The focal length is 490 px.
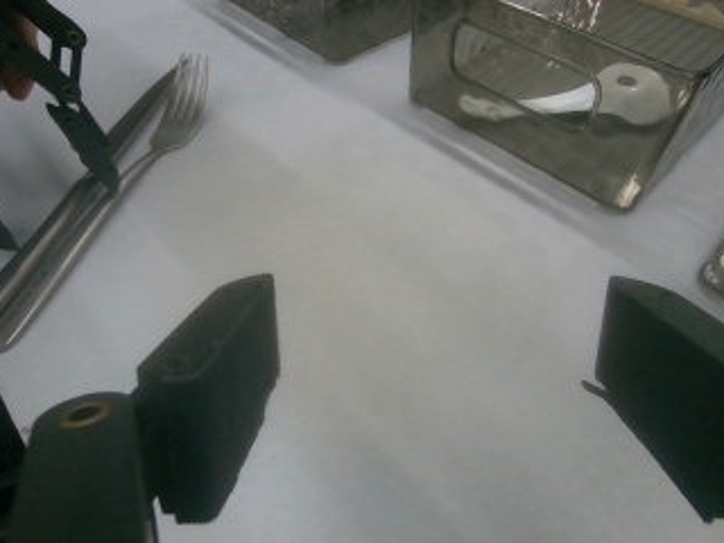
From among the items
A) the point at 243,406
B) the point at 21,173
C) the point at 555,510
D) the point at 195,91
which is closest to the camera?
the point at 243,406

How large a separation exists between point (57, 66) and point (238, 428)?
208 millimetres

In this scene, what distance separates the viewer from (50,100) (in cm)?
31.0

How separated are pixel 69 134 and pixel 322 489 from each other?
188mm

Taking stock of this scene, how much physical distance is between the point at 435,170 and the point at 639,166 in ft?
0.325

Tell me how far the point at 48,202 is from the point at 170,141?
68 mm

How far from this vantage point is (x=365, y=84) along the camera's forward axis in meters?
0.318

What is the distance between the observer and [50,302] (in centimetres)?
21.5

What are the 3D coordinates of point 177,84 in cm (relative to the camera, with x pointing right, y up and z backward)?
(-10.7, 10.9, -29.4)

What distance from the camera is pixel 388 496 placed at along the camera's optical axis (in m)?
0.161

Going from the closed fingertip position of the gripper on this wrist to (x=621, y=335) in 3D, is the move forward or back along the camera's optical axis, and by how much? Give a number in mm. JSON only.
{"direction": "back", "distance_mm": 21}

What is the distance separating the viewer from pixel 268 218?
9.58 inches

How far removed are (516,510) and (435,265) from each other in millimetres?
105

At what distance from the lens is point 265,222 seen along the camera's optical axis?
0.793 feet

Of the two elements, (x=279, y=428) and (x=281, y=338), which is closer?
(x=279, y=428)

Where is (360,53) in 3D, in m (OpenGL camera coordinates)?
(0.000, 0.152, -0.342)

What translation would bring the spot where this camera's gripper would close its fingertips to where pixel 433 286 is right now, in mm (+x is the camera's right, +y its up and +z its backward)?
(16, 0, -103)

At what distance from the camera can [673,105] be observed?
0.635 feet

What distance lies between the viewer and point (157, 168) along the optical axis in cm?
26.9

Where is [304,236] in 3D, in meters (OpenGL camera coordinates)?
(-0.027, 0.017, -0.235)

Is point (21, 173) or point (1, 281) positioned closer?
point (1, 281)

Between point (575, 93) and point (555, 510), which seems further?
point (575, 93)

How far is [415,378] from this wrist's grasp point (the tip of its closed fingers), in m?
0.083

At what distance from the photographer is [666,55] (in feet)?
1.105

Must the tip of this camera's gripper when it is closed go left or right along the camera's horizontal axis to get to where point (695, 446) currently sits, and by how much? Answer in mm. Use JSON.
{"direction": "right", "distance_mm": 35}

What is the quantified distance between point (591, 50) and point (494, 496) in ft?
0.592

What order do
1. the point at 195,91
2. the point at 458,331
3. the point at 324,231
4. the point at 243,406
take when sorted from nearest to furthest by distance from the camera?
1. the point at 243,406
2. the point at 458,331
3. the point at 324,231
4. the point at 195,91
